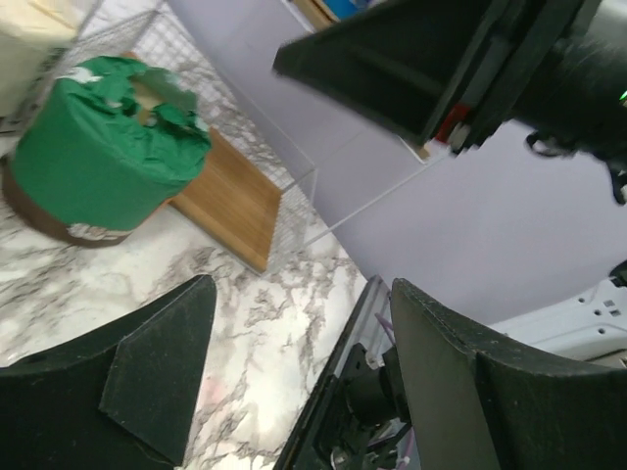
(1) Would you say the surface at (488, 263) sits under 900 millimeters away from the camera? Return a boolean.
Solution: true
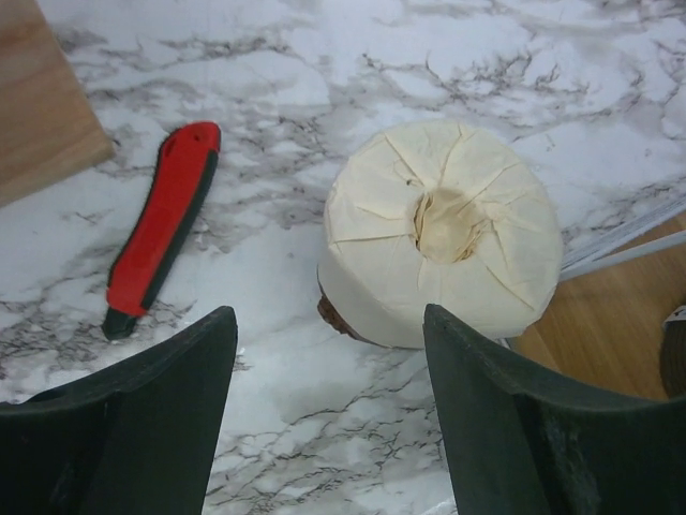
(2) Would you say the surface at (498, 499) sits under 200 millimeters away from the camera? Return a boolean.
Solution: true
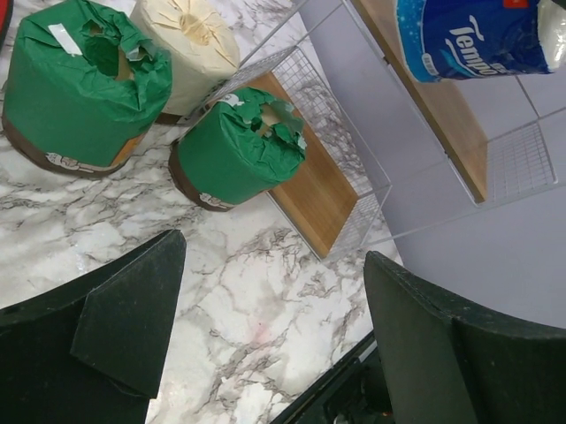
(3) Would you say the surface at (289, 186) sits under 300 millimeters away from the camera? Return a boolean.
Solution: false
